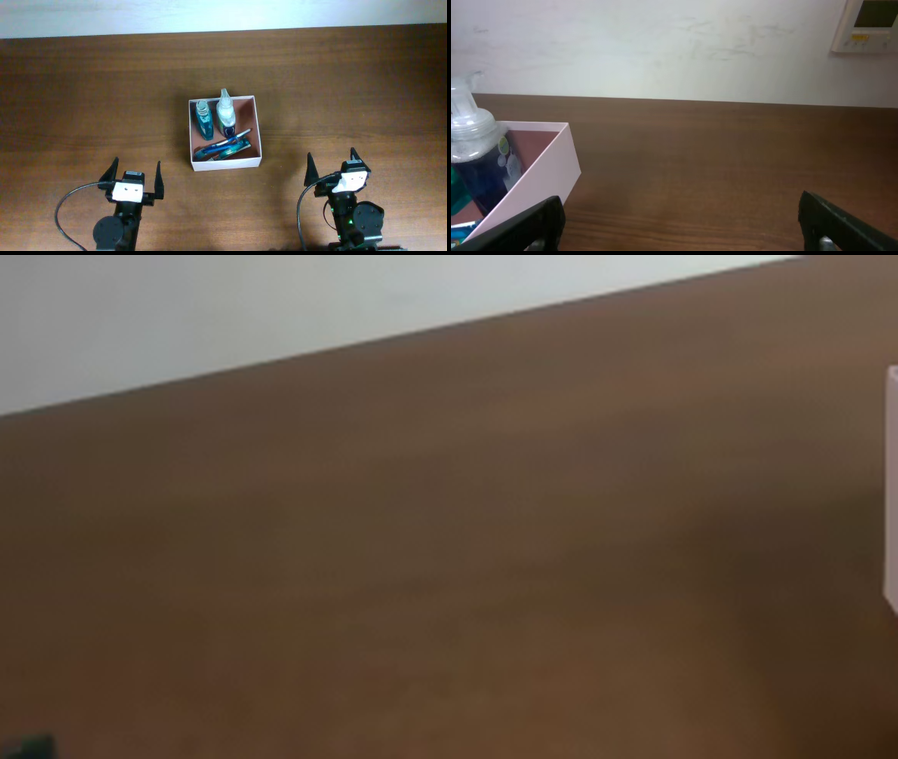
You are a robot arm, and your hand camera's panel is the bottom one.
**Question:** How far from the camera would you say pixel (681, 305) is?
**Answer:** About 574 mm

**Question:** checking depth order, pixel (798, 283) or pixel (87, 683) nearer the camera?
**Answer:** Pixel (87, 683)

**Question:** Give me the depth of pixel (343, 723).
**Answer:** About 359 mm

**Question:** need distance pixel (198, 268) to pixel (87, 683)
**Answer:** About 276 mm

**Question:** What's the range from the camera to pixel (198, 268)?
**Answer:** About 593 mm

